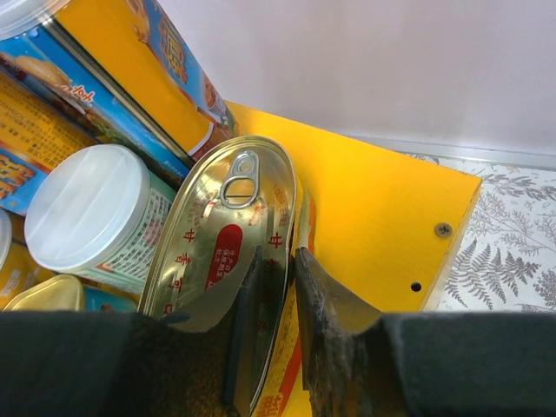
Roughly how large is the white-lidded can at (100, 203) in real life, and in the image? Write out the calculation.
Actual span ≈ 6.5 cm
Endpoints: (76, 274), (121, 146)
Span in the image = √((121 − 76)² + (274 − 146)²) = 136 px
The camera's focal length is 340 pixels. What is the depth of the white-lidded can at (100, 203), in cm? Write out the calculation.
Depth = focal length × actual span / span in the image = 340 × 6.5 / 136 = 16.2 cm
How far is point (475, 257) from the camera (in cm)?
47.9
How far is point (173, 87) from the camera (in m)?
0.159
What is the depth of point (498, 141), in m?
0.526
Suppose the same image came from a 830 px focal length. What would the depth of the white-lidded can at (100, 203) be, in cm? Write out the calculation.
Depth = focal length × actual span / span in the image = 830 × 6.5 / 136 = 39.7 cm
